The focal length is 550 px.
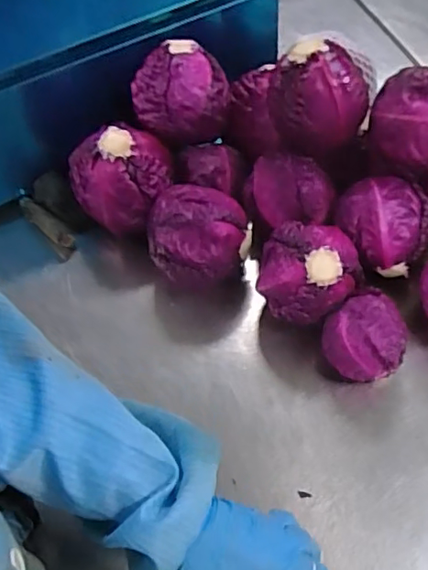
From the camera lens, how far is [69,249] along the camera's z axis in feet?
2.527

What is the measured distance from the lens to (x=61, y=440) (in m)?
0.378

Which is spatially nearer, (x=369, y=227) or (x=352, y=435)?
(x=352, y=435)

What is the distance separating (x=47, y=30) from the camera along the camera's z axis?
733 millimetres

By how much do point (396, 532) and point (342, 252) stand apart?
0.999ft

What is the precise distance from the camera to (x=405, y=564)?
50.1cm

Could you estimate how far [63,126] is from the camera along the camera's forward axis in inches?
34.40

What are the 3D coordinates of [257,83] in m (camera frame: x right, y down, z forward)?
(0.059, -0.238, 0.746)

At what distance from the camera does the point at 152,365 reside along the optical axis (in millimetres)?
641

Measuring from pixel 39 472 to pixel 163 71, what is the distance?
0.501 m

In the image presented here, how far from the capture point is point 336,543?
52.0 centimetres

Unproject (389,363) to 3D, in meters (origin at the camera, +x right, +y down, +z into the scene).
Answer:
(0.189, 0.088, 0.571)

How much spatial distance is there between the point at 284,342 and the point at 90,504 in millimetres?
341

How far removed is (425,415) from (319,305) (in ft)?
0.581

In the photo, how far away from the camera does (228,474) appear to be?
0.562 metres

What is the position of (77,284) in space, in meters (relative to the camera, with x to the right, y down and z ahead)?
(-0.170, 0.009, 0.742)

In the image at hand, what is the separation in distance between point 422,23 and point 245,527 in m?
0.927

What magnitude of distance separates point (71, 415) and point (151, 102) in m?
0.451

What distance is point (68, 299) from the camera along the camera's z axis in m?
0.725
